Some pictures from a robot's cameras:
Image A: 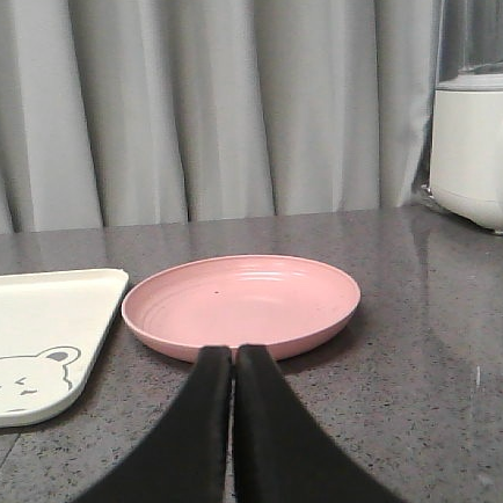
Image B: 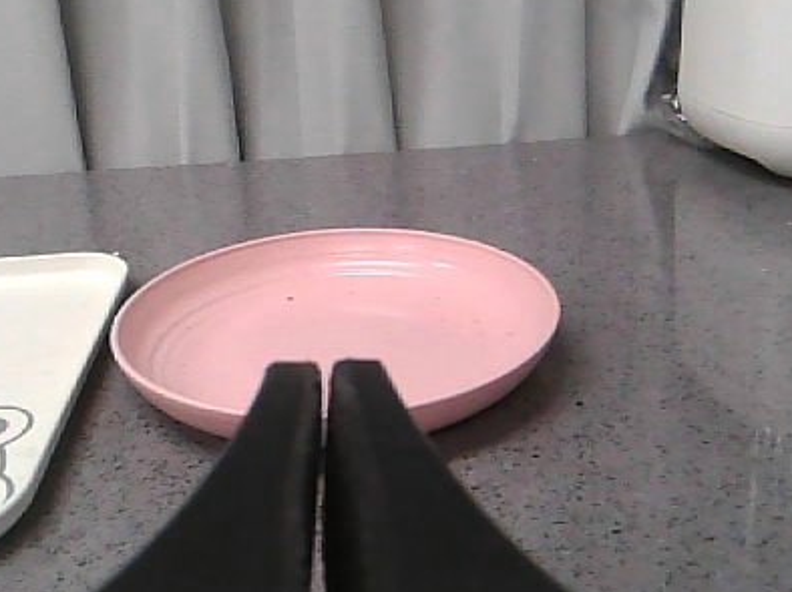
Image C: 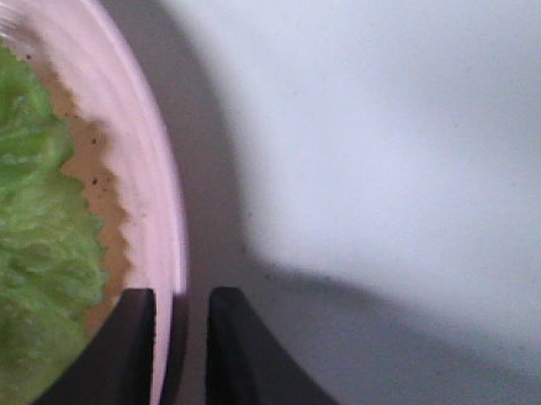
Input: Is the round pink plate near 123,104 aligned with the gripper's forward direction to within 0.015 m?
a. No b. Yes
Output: a
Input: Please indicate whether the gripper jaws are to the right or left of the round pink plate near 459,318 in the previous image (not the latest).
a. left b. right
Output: a
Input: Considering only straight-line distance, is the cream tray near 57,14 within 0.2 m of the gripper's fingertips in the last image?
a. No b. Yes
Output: b
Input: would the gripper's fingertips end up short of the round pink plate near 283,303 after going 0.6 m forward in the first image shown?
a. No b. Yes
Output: a
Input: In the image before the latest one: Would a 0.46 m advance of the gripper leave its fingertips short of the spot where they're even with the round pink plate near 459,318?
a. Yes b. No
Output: b
